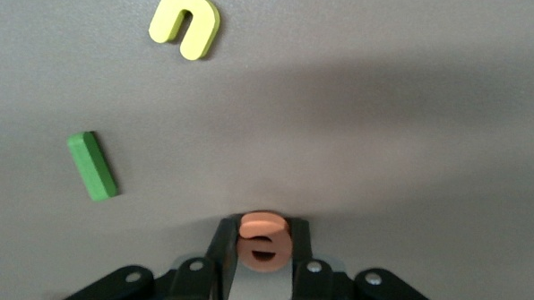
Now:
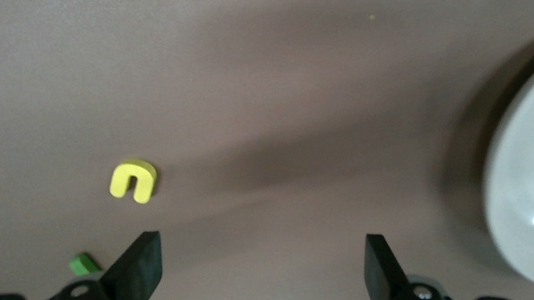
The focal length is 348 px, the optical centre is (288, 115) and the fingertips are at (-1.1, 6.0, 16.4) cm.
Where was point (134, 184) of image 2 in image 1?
[185, 27]
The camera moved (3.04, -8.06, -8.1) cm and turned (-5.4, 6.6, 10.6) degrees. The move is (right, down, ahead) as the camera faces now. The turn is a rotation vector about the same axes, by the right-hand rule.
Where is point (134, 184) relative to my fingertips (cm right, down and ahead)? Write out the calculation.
In image 1: (185, 27)
Lens distortion: small
With the camera's turn undone = (185, 27) rotated by (5.4, -6.6, -10.6) degrees = (117, 12)
Parallax in y = 12 − 184 = -172 px
Pixels from centre = 12 − 115 = -103 px
Depth = (focal length × move down − pixels from centre × move ahead) ÷ parallax = (348 × (-8.06) − (-103) × (-8.1)) ÷ (-172) = (-2804.88 − 834.3) ÷ (-172) = -3639.18 ÷ (-172) = 21.2 cm
Right of the camera = (x − centre x) × depth ÷ focal length = (134 − 288) × 21.2 ÷ 348 = -9.4 cm
Down from the camera = (y − centre y) × depth ÷ focal length = (184 − 115) × 21.2 ÷ 348 = 4.2 cm
Offset = (right, down, depth) − fingertips = (-9.4, 4.2, 21.2) − (-1.1, 6.0, 16.4) = (-8.3, -1.8, 4.8) cm
Between the fingers? no
